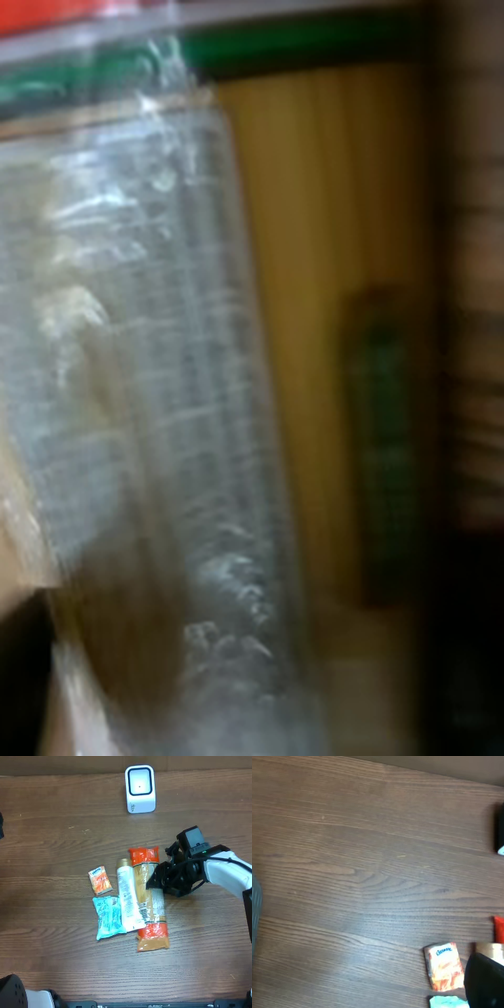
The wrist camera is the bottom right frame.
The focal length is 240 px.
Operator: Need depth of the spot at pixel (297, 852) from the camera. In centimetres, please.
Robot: About 45.9 centimetres.
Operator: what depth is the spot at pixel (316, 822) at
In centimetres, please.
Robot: Estimated at 48.2 centimetres.
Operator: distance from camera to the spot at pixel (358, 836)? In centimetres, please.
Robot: The depth is 49.2 centimetres.
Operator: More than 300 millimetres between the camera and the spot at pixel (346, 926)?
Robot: yes
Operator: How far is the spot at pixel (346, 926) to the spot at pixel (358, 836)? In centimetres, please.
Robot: That's roughly 18.2 centimetres.
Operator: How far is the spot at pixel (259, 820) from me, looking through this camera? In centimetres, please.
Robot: Its depth is about 45.9 centimetres.
